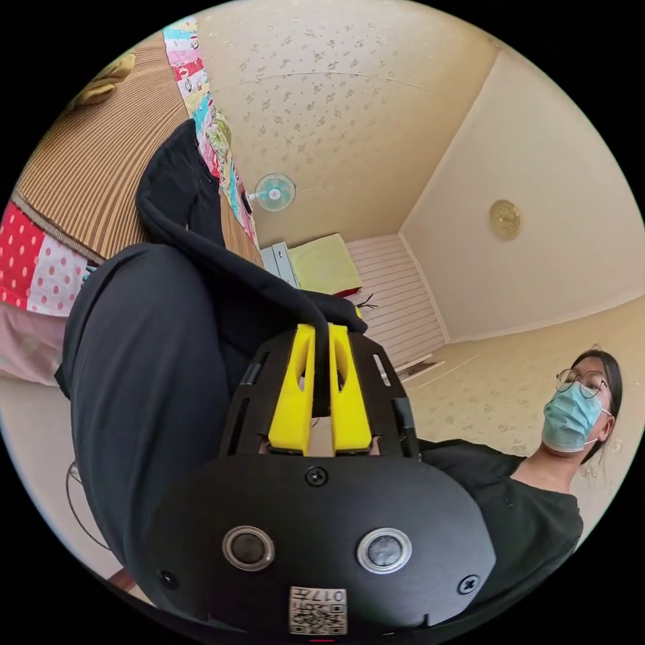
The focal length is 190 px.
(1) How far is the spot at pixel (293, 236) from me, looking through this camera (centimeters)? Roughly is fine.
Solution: 259 cm
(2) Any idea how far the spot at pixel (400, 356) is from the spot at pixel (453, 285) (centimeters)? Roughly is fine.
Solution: 143 cm
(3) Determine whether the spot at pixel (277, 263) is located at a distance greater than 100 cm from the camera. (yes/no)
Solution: Yes
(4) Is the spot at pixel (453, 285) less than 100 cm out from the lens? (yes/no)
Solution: No
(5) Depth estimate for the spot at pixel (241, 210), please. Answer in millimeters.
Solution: 1225 mm
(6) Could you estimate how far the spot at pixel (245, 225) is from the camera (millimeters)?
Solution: 1257 mm
